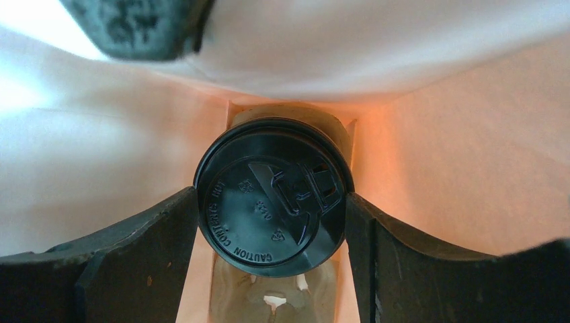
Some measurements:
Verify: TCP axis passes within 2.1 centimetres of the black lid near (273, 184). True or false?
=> true
